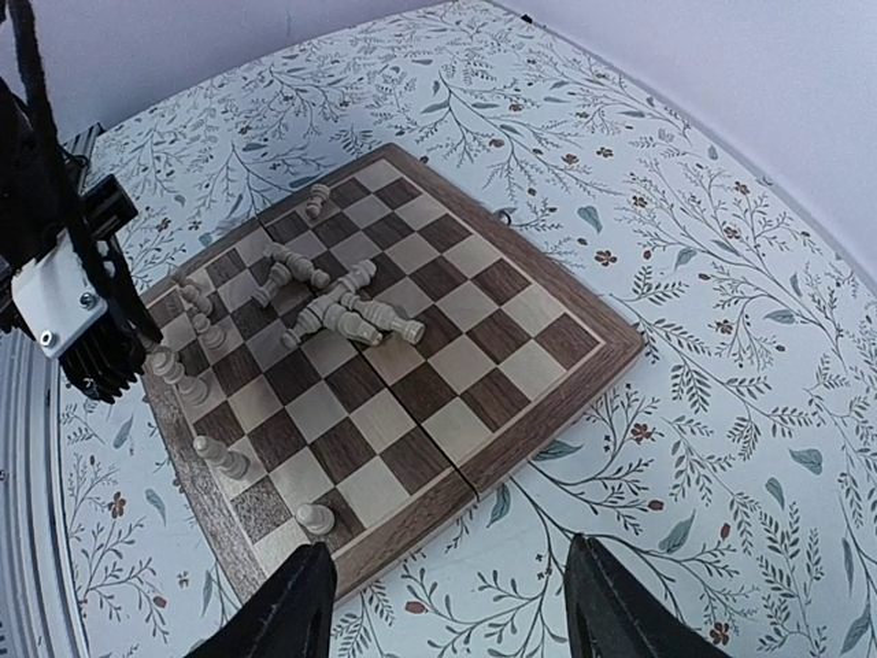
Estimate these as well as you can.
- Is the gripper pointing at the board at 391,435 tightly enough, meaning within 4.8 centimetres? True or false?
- False
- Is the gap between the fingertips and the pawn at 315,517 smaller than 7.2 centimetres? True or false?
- False
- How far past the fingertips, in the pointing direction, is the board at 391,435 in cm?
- ~14.5 centimetres
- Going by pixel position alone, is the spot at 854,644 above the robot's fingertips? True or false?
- False
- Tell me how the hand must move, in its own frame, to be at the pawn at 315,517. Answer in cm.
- 6.6 centimetres left / 9.9 centimetres down / 9.9 centimetres forward
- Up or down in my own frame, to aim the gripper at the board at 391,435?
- Down
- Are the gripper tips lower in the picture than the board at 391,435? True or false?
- True
